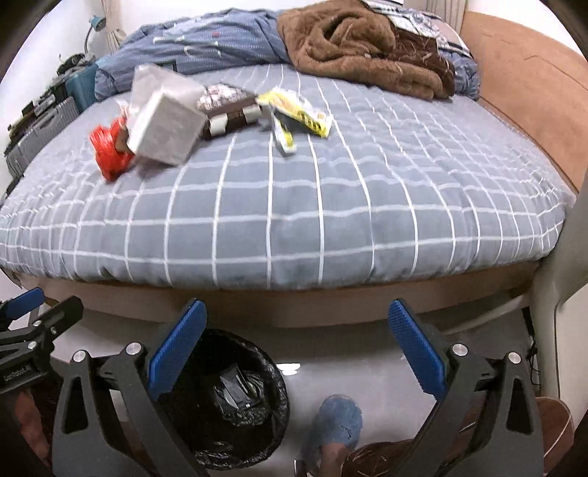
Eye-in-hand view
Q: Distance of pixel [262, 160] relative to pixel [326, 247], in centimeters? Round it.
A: About 12 centimeters.
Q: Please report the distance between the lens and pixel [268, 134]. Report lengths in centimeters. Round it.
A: About 28 centimeters.
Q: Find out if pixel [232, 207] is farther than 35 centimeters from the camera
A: No.
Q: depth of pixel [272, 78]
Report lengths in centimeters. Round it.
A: About 55 centimeters.
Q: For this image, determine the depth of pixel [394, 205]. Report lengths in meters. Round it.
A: About 0.21 meters.
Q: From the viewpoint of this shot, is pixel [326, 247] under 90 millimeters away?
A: No.
